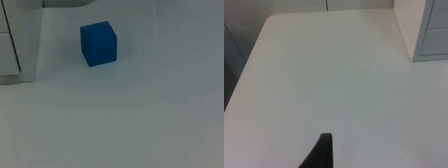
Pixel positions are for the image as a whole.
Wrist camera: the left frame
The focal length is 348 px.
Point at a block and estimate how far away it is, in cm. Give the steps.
Location: (98, 42)
Opposite edges: (94, 24), (103, 63)
Size in the image = √((103 - 94)² + (63 - 24)²) = 40 px
True size ≈ 6.6 cm
Depth = focal length × true size / size in the image = 348 × 6.6 / 40 = 57.4 cm
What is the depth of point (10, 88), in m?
0.567
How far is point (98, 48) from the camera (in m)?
0.567
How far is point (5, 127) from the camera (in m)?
0.513
